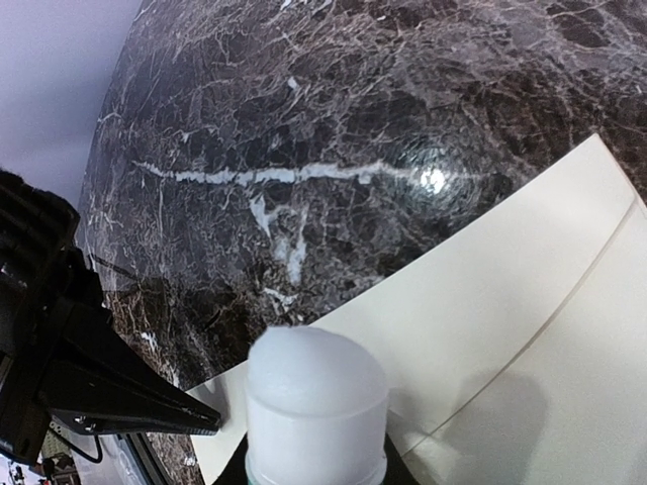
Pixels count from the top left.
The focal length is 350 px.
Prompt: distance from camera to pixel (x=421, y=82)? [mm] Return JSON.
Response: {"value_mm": 94}

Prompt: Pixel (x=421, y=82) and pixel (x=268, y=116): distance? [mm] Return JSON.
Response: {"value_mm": 71}

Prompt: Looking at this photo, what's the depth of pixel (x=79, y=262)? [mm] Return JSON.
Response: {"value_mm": 142}

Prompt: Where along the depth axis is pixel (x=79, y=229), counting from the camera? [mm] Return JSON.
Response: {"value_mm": 431}

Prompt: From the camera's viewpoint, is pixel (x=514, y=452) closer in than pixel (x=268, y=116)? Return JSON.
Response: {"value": true}

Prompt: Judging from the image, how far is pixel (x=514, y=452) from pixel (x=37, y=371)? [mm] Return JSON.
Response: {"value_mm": 157}

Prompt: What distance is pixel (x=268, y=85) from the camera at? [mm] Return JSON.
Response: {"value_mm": 145}

